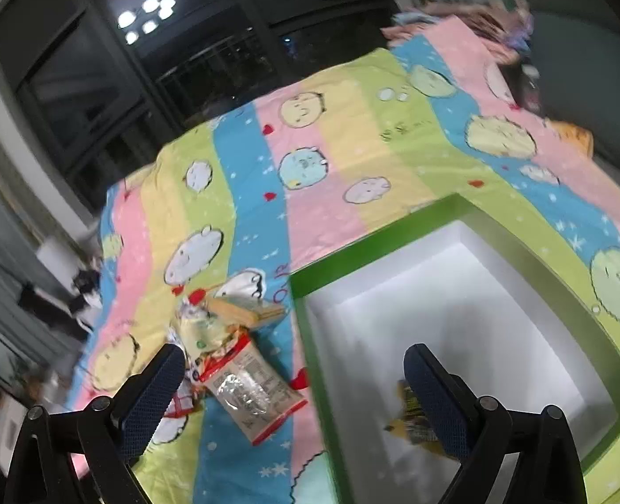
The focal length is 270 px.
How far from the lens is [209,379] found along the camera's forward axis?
24.7cm

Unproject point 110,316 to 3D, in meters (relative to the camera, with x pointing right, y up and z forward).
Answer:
(-0.481, -0.150, 0.516)

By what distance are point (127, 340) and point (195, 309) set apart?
0.231 meters

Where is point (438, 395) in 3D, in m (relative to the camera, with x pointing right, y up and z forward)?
(0.044, -0.048, 0.076)

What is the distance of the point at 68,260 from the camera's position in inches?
34.62

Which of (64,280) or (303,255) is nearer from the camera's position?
(303,255)

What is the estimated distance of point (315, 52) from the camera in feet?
3.482

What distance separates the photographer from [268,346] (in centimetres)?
30.6

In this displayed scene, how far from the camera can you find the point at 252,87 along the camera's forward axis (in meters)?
1.118

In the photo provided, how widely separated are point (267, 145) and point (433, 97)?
0.382 m

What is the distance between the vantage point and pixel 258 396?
0.767 ft

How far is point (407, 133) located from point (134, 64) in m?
1.174

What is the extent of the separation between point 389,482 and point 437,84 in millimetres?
660

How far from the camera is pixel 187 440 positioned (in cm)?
24.1

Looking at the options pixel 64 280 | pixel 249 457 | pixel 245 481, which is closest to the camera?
pixel 245 481

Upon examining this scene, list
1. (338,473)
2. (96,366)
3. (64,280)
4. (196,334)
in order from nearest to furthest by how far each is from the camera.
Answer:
(338,473) → (196,334) → (96,366) → (64,280)

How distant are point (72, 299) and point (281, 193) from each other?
0.727 metres

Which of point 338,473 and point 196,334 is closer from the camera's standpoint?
point 338,473

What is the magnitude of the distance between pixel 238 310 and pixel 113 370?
1.070 ft

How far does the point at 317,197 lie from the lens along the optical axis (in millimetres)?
510

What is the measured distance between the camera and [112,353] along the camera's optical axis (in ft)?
1.351

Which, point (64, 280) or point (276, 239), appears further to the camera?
point (64, 280)

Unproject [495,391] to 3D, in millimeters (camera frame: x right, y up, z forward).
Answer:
(156, -111, 164)
